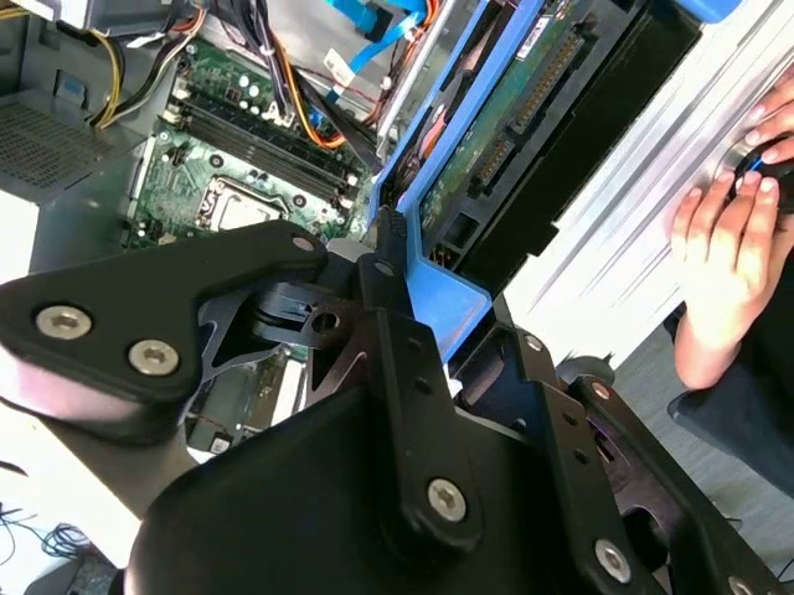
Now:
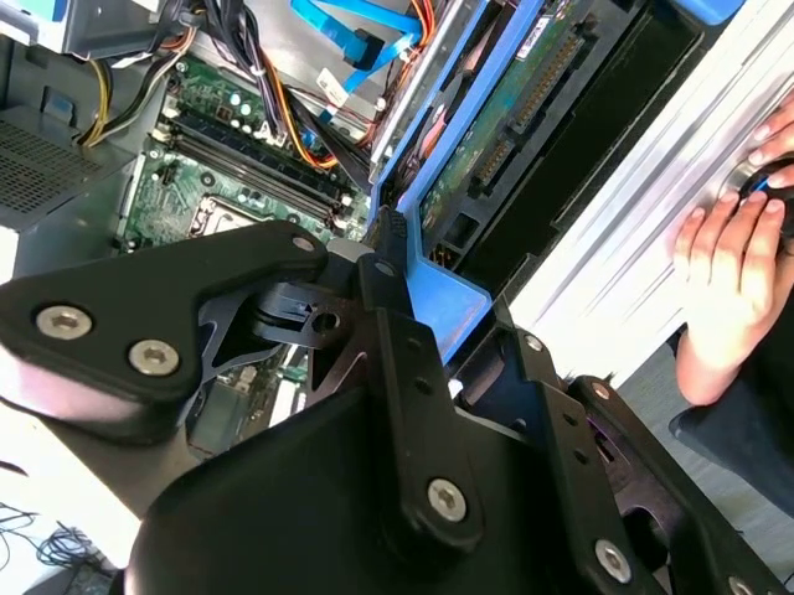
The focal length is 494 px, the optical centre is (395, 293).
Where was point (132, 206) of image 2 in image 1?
[142, 188]
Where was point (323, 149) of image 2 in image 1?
[329, 129]
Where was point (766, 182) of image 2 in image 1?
[760, 160]
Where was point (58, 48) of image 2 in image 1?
[80, 24]
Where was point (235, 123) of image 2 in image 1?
[243, 104]
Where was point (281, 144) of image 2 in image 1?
[288, 124]
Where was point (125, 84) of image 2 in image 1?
[137, 67]
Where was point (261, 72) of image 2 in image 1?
[270, 52]
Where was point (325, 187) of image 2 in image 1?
[331, 167]
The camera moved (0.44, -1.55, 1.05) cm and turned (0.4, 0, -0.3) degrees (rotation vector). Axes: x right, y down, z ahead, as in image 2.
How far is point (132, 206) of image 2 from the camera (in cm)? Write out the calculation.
Match in image 1: (142, 188)
Lens distortion: small
With the camera's turn undone = (142, 188) rotated by (-0.4, 0, 0.3) degrees = (143, 190)
Disparity in y = 190 − 206 = -16 px
Pixels from centre = 190 − 293 = -103 px
Depth = (focal length × move down − pixels from centre × move ahead) / disparity = (494 × (-1.55) − (-103) × 1.05) / (-16) = (-765.7 − (-108.15)) / (-16) = -657.55 / (-16) = 41.1 cm
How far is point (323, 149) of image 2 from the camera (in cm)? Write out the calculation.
Match in image 1: (329, 129)
Lens distortion: small
With the camera's turn undone = (329, 129) rotated by (-0.4, 0, 0.3) degrees = (330, 132)
Disparity in y = 132 − 149 = -17 px
Pixels from centre = 132 − 293 = -161 px
Depth = (focal length × move down − pixels from centre × move ahead) / disparity = (494 × (-1.55) − (-161) × 1.05) / (-17) = (-765.7 − (-169.05)) / (-17) = -596.65 / (-17) = 35.1 cm
